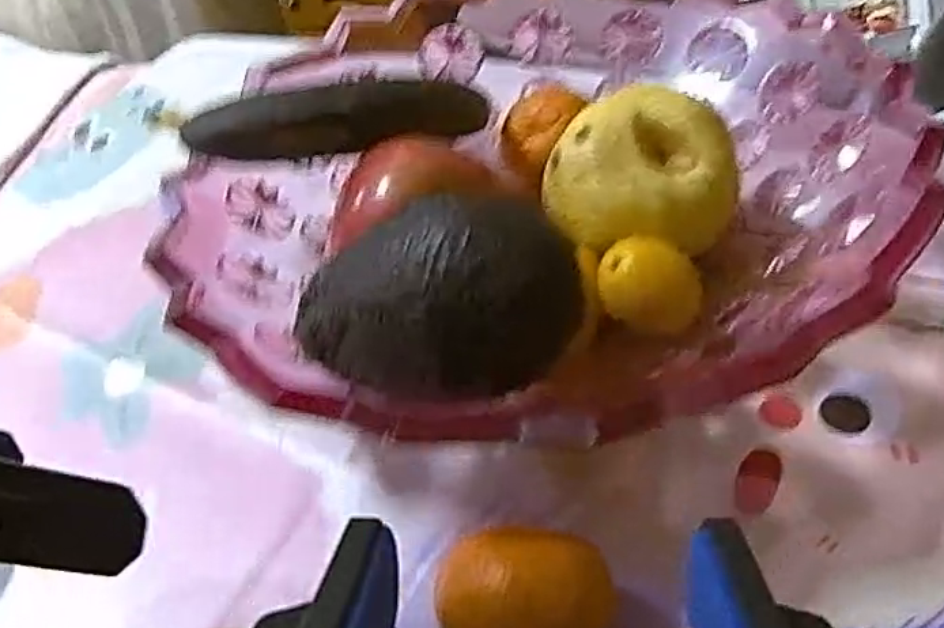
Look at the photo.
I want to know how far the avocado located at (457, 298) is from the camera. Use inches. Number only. 7.5
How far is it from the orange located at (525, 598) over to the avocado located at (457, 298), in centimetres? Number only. 7.2
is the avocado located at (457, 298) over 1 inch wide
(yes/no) yes
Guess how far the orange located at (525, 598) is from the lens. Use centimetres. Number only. 18.9
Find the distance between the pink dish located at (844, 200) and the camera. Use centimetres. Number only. 26.8
